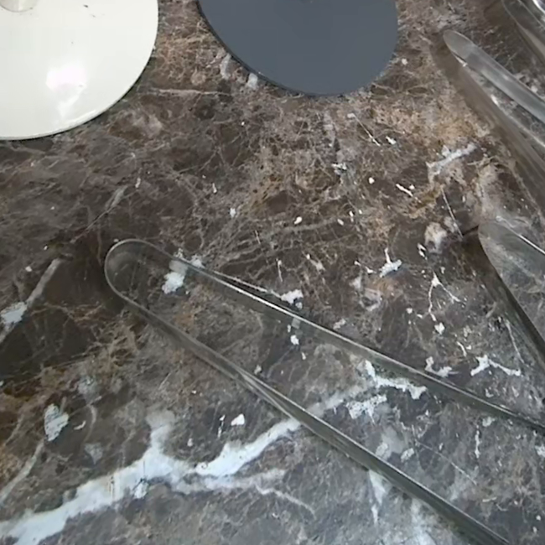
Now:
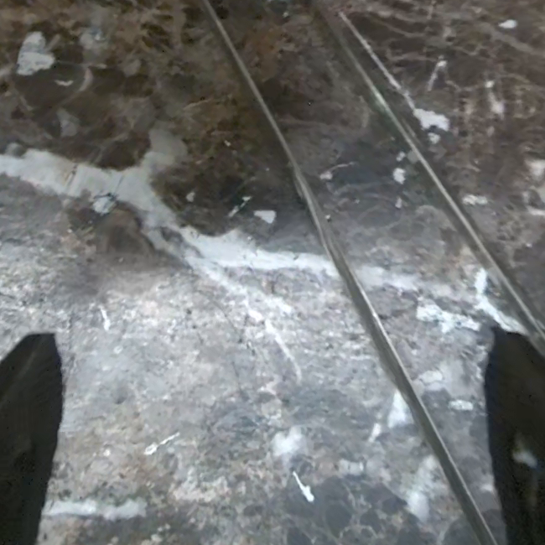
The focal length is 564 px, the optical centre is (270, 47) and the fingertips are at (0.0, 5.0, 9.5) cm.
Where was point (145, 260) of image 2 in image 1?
[184, 509]
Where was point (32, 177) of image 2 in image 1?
[87, 506]
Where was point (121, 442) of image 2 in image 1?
out of view
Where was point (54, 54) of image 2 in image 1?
[67, 412]
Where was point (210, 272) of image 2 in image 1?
[225, 484]
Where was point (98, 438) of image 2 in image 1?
out of view
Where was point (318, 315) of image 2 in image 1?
[301, 461]
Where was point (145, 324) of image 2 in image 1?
out of view
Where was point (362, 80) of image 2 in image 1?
[248, 299]
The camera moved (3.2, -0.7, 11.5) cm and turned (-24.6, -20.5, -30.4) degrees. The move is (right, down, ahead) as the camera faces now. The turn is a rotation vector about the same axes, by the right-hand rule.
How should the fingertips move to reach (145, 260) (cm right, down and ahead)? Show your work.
Same point in image 1: (184, 509)
Lens distortion: small, but non-square pixels can throw off triangulation
Depth ≈ 14.7 cm
Right of the camera ≈ -3.3 cm
Down from the camera ≈ 5.2 cm
Offset = (right, down, depth) − fingertips = (-3.3, 5.2, 14.7) − (0.0, 5.0, 9.5) = (-3.3, 0.2, 5.2) cm
Is that point where the fingertips would close? no
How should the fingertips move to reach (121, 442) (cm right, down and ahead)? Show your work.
Same point in image 1: out of view, so can't triangulate
Depth ≈ 14.8 cm
Right of the camera ≈ -3.9 cm
Down from the camera ≈ 9.7 cm
Offset = (right, down, depth) − fingertips = (-3.9, 9.7, 14.8) − (0.0, 5.0, 9.5) = (-3.9, 4.7, 5.3) cm
Is that point where the fingertips would close? no
